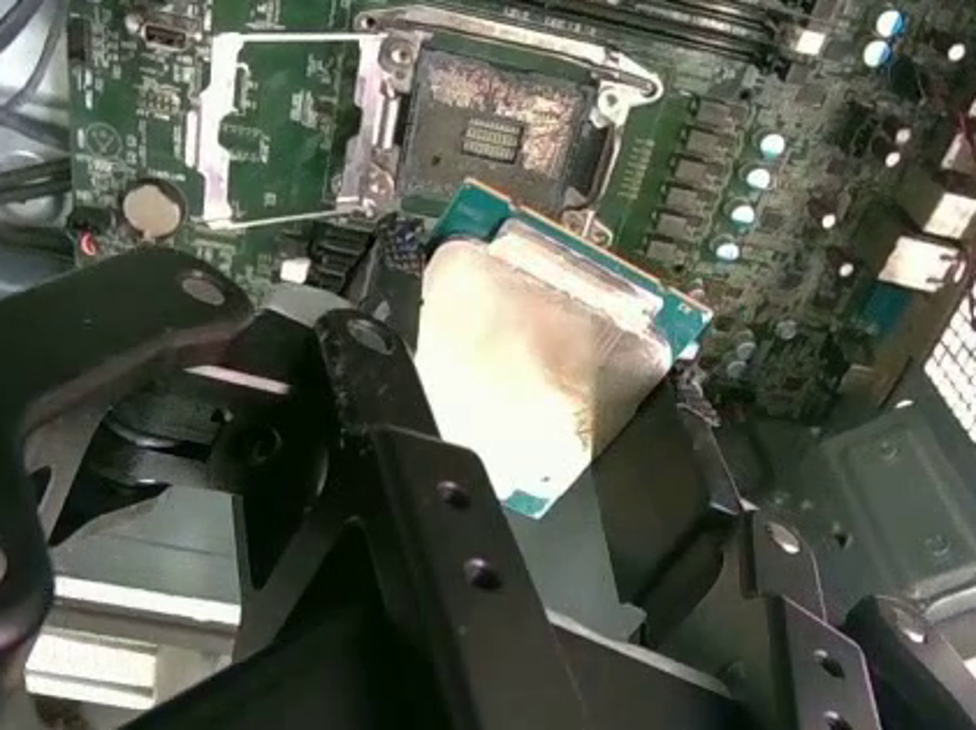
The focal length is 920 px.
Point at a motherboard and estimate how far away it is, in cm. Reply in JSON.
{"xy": [698, 54], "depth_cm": 29.7}
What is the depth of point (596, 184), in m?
0.321
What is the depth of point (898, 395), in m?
0.331
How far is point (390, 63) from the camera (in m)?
0.294
